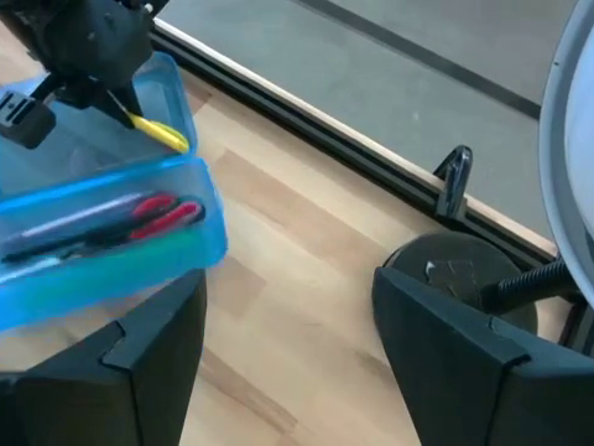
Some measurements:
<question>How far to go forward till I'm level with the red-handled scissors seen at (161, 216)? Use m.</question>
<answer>0.247</answer>
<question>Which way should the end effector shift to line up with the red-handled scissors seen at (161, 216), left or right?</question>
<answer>left</answer>
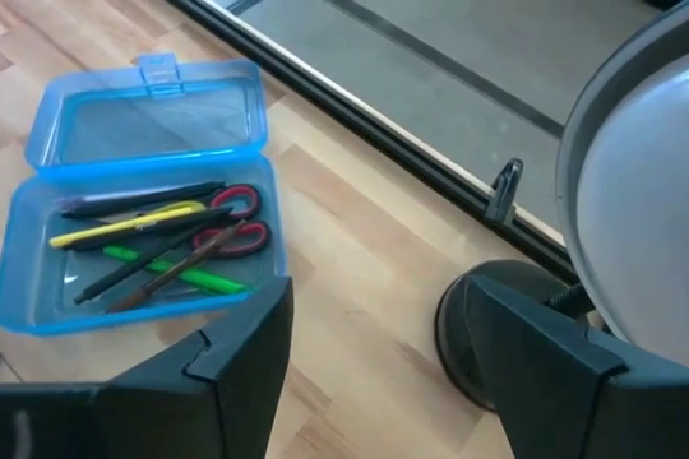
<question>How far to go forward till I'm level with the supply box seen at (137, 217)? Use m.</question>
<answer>0.259</answer>
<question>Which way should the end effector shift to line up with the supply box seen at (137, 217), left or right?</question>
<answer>left</answer>
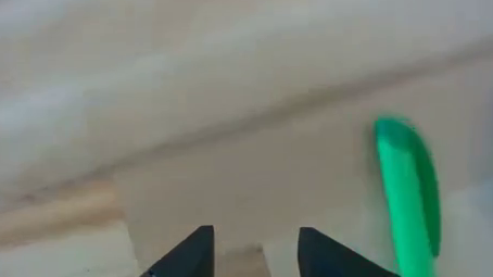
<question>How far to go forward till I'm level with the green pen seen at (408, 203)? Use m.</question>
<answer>0.024</answer>
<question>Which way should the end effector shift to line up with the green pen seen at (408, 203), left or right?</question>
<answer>right</answer>
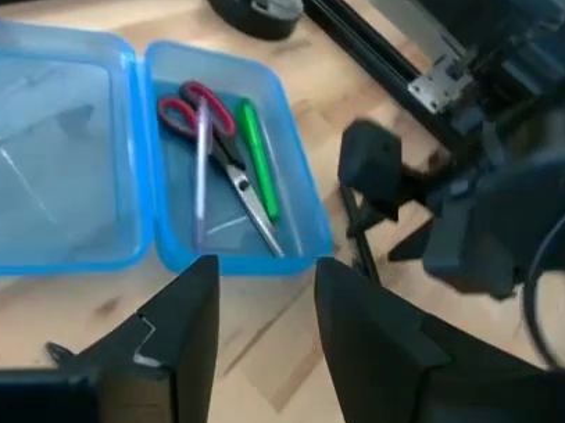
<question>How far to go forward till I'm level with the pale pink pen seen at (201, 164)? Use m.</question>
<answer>0.264</answer>
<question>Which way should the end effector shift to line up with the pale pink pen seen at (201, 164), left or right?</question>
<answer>left</answer>
